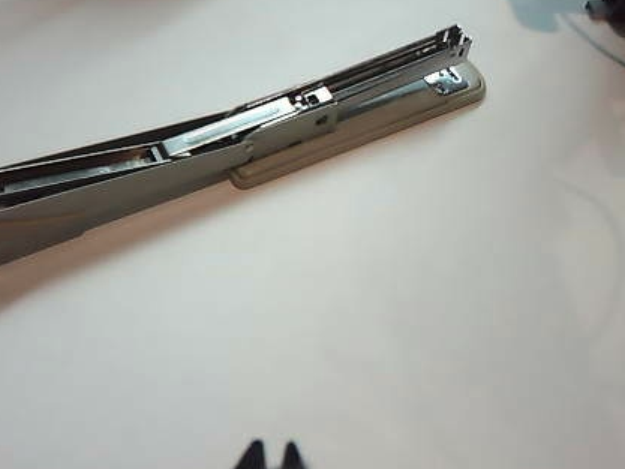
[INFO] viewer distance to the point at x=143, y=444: 26.9 centimeters
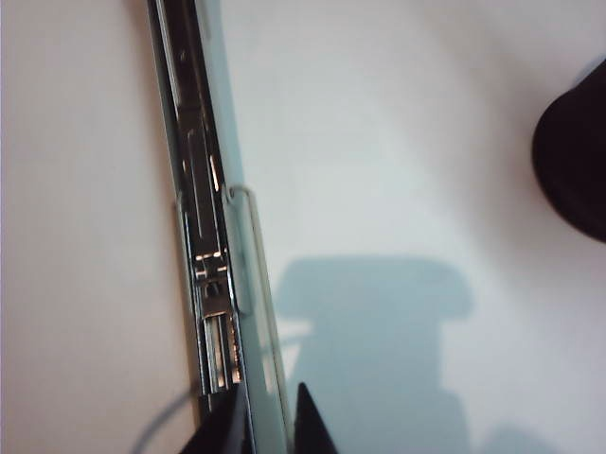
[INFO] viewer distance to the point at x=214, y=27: 22.6 centimeters
